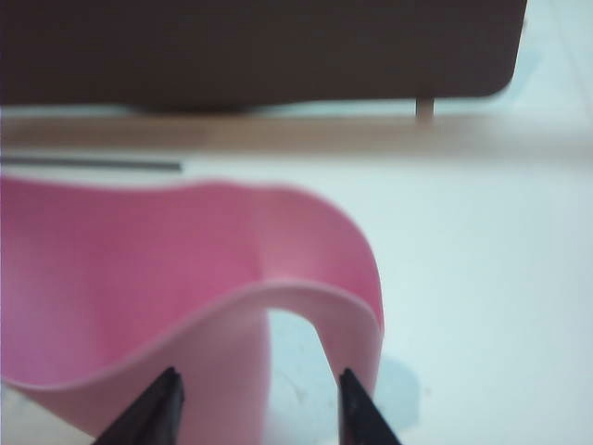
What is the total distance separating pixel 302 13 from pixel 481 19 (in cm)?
21.2

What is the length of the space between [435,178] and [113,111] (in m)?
0.582

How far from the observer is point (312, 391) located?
34.5 cm

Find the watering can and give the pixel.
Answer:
[139, 279]

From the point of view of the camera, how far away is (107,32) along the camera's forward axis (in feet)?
2.043

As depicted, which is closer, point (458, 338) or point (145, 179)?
point (458, 338)

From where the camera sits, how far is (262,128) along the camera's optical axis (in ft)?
2.123

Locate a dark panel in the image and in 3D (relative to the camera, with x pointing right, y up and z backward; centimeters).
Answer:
[260, 46], at (-5.6, 23.8, -57.8)

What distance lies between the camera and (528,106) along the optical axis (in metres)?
0.575

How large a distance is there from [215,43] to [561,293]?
516 millimetres

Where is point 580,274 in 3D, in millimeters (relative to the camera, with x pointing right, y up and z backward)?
(252, -49, -383)

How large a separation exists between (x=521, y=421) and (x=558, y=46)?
61.6 cm

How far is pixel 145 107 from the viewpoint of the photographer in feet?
2.336

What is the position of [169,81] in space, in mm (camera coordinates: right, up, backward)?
(-207, 218, -659)

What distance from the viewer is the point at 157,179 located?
1.949 feet

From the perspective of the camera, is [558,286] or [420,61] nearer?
[558,286]

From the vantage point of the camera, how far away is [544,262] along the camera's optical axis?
1.304ft

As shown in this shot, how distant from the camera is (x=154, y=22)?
0.592 m

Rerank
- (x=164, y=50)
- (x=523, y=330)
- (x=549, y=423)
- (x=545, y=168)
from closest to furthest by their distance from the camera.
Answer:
(x=549, y=423), (x=523, y=330), (x=545, y=168), (x=164, y=50)
